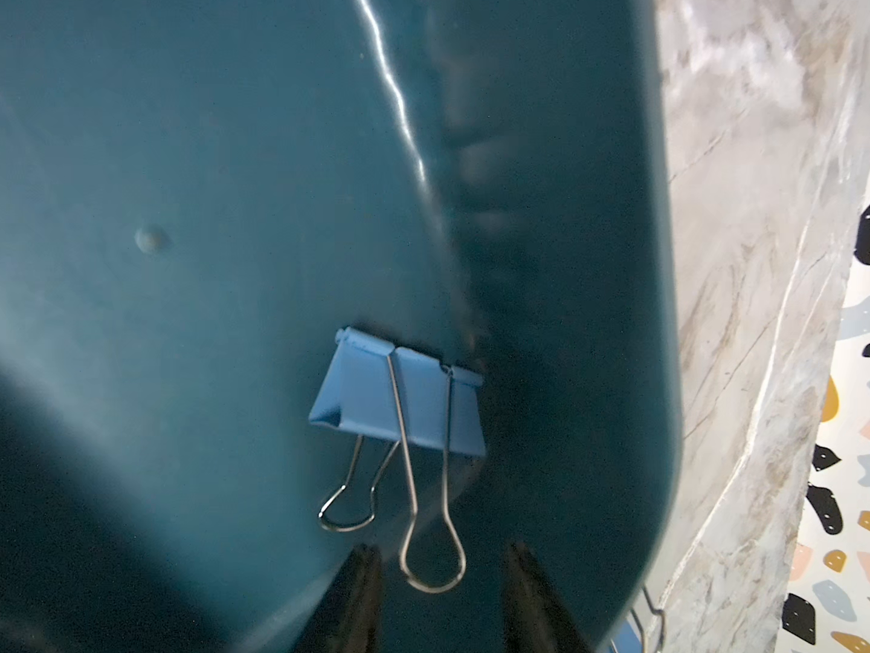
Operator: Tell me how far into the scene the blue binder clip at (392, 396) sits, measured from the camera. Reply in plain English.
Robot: The camera sees the blue binder clip at (392, 396) at a depth of 11.5 cm.
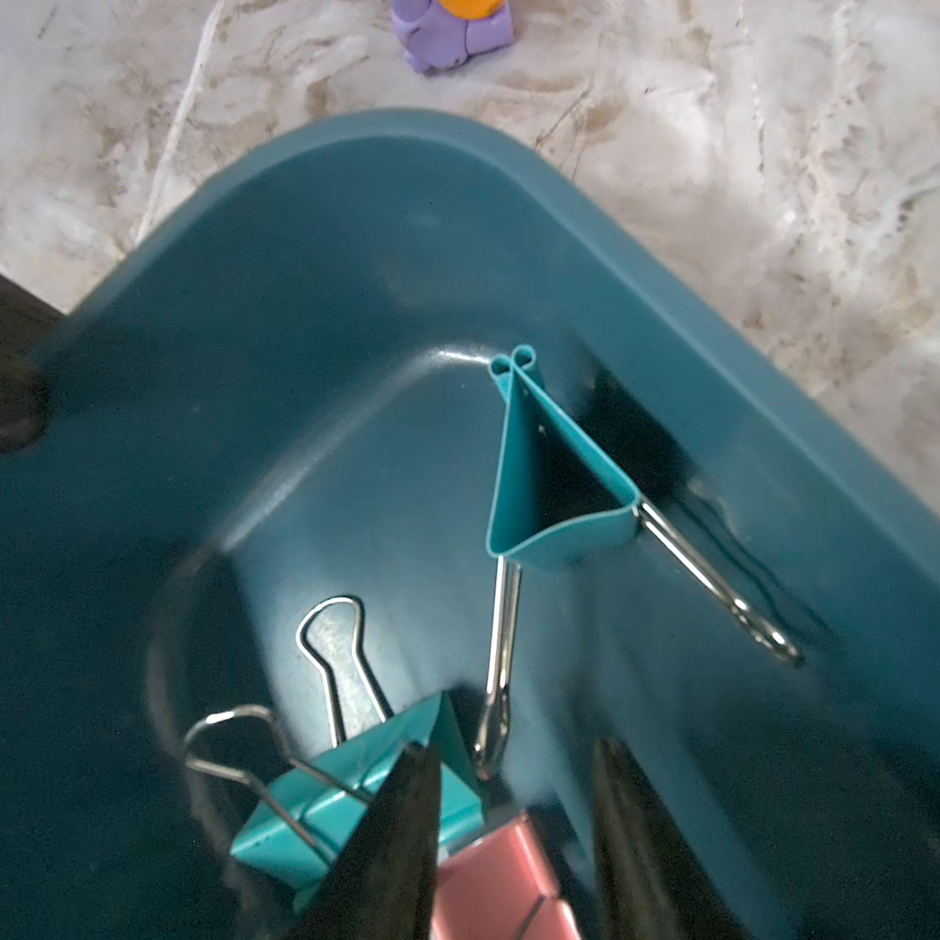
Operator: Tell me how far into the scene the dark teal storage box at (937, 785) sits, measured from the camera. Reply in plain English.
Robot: The camera sees the dark teal storage box at a depth of 9.7 cm.
